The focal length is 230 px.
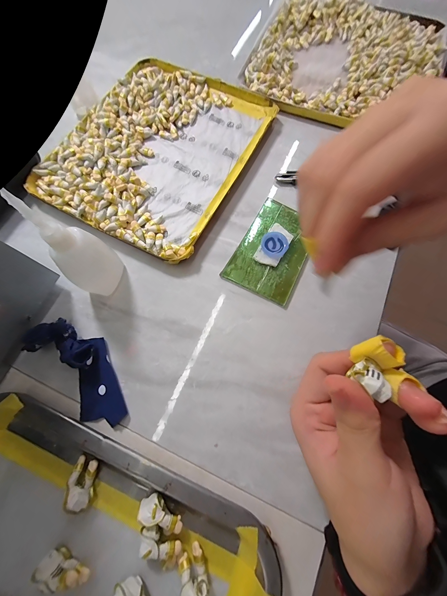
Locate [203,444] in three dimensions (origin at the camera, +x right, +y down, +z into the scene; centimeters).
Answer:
(-1.7, 12.0, 19.0)

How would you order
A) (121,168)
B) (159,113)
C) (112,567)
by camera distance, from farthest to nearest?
(159,113) → (121,168) → (112,567)

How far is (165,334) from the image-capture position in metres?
0.216

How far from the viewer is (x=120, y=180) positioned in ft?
0.812

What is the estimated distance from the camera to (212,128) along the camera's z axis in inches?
11.15

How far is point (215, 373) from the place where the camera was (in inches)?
8.11

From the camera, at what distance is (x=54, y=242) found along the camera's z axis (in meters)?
0.160

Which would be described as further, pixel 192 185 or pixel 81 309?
pixel 192 185

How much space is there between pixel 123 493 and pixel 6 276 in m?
0.188

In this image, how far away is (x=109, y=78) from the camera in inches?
12.52

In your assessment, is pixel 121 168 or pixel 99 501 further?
pixel 121 168

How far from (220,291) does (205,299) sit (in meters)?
0.017

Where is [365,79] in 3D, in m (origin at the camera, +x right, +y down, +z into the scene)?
(0.184, -0.284, 0.300)

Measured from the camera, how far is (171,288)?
22.8cm

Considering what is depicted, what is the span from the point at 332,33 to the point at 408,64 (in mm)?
118

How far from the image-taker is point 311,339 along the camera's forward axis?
0.214 meters

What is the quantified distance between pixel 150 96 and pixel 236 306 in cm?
28.7

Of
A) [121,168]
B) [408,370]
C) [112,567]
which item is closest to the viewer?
[112,567]

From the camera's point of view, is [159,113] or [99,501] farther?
[159,113]

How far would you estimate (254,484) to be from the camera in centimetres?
18.2

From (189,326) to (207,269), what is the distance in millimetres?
60

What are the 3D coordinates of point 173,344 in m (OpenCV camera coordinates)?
(-0.046, 0.043, 0.213)

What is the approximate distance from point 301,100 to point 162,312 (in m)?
0.309
